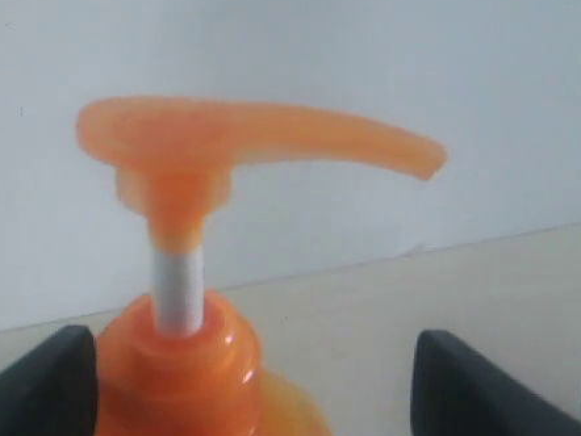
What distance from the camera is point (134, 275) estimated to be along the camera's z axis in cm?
50.8

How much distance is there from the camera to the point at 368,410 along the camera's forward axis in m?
0.427

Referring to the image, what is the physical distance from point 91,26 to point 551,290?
414 mm

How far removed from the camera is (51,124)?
0.429 meters

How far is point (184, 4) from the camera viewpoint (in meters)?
0.425

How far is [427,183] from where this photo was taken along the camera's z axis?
56.8cm

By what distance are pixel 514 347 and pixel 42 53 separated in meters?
0.388

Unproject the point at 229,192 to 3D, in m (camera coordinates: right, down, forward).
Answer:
(-0.048, -0.020, 0.500)

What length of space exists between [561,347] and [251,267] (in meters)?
0.246

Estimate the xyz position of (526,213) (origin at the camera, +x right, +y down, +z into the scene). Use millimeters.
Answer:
(223, -4, 625)

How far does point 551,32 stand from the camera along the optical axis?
1.769ft

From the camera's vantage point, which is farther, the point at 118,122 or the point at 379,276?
the point at 379,276

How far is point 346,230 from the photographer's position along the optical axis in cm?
56.1

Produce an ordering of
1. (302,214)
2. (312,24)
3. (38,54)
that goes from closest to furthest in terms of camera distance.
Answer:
1. (38,54)
2. (312,24)
3. (302,214)

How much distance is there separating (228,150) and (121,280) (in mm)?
134

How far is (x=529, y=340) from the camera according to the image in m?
0.496

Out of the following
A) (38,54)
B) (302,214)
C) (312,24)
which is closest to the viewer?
(38,54)

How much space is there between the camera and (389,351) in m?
0.479

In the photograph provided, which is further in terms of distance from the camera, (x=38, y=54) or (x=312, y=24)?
(x=312, y=24)

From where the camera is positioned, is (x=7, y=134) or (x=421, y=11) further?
(x=421, y=11)

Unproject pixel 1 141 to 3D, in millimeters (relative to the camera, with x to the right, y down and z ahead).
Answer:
(-190, -51, 422)

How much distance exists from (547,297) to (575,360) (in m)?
0.075

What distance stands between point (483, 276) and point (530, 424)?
501mm
